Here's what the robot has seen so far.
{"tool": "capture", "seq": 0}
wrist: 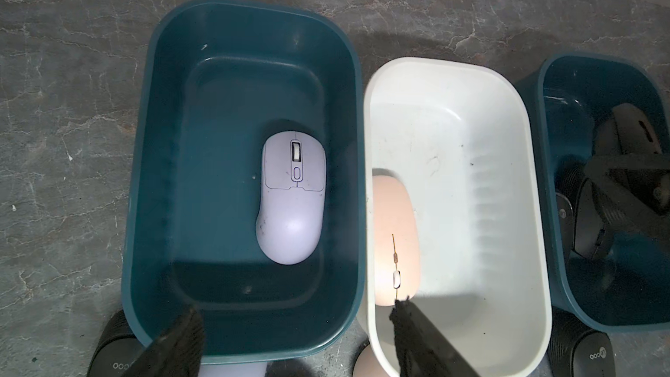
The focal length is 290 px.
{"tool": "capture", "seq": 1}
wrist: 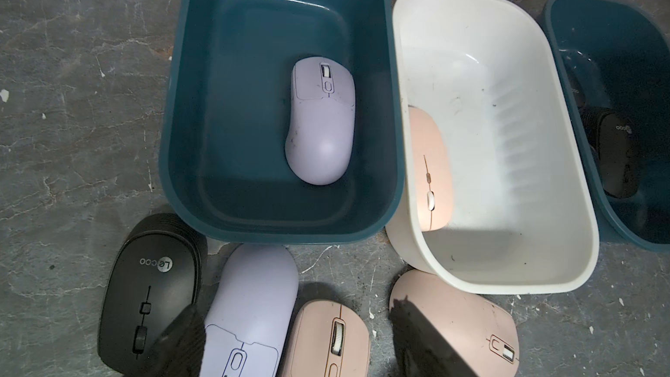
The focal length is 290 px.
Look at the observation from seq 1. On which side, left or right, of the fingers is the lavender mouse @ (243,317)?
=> Compared with the jaws, the lavender mouse @ (243,317) is off to the left.
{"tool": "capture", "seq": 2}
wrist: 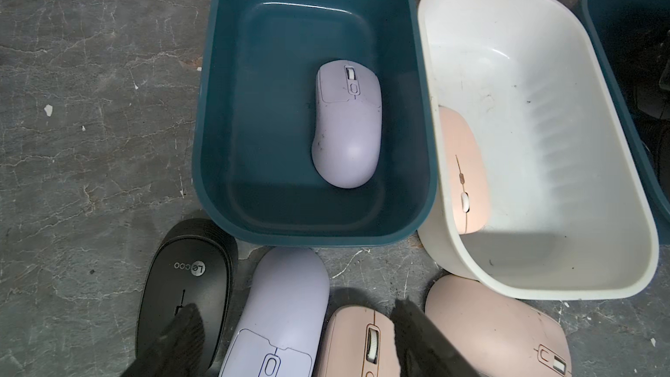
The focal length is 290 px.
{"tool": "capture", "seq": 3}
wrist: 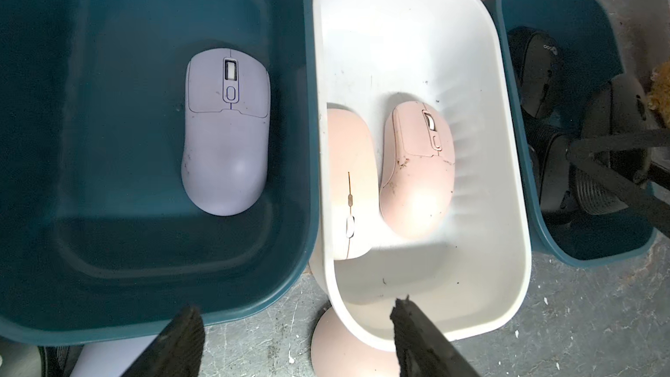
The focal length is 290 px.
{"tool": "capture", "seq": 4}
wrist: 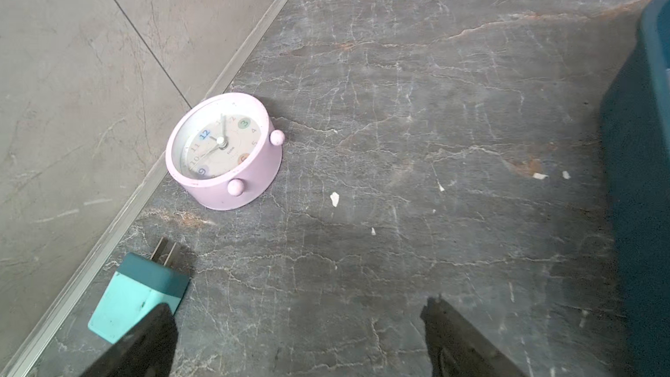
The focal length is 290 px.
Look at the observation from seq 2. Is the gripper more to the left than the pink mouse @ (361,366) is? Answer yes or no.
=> Yes.
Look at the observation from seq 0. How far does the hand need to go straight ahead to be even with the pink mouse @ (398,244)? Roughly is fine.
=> Along where the gripper points, the separation between its tips and the pink mouse @ (398,244) is 0.14 metres.
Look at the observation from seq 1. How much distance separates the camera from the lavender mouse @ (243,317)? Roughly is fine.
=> The camera depth at the lavender mouse @ (243,317) is 0.19 metres.
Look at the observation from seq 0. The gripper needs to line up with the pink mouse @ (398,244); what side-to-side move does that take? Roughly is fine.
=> Laterally, the pink mouse @ (398,244) lies away from the gripper tips by 0.09 metres right.
